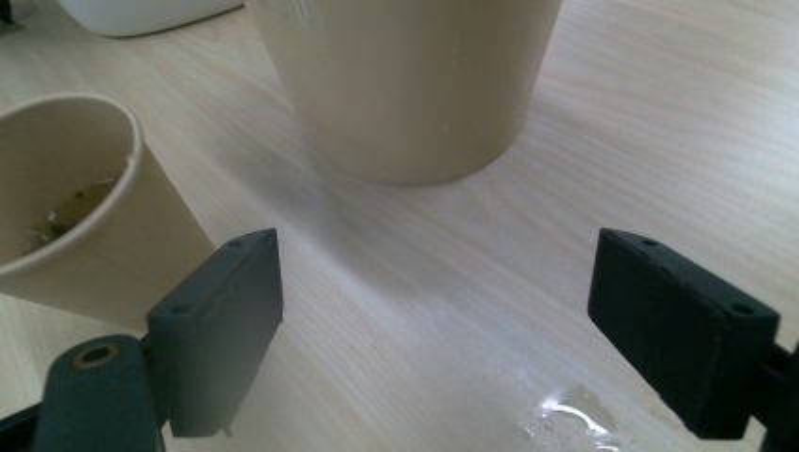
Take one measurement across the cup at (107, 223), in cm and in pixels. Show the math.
True span ≈ 8.1 cm
Endpoints: (107, 98), (107, 319)
Span in pixels = 319 - 98 = 221 px
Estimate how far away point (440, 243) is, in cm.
19.7
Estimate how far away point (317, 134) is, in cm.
21.1
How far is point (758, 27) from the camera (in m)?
0.261
